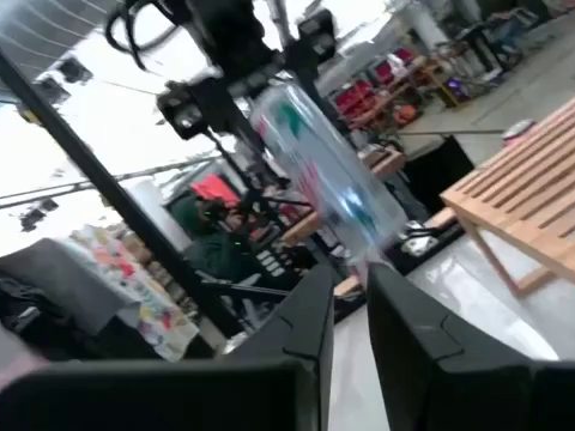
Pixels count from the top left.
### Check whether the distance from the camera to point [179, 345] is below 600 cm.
Yes.

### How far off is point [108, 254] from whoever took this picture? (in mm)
3999

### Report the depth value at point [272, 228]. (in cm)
269.7

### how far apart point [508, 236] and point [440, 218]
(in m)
0.579

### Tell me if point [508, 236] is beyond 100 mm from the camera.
Yes.

